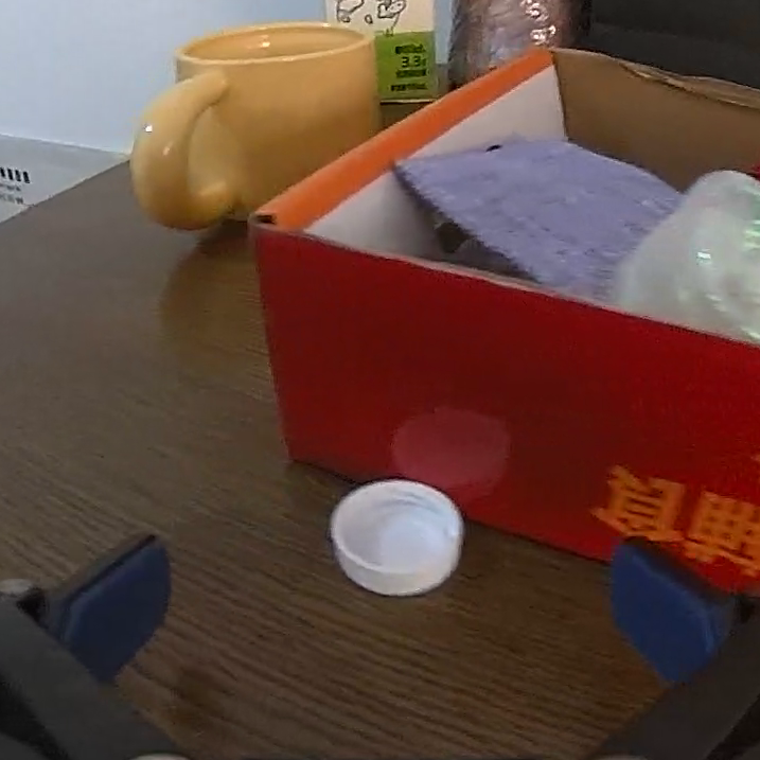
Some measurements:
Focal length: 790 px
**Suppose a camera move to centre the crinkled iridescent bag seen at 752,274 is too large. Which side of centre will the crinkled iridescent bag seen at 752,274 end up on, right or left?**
left

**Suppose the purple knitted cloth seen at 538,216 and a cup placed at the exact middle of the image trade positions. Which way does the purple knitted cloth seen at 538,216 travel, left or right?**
left

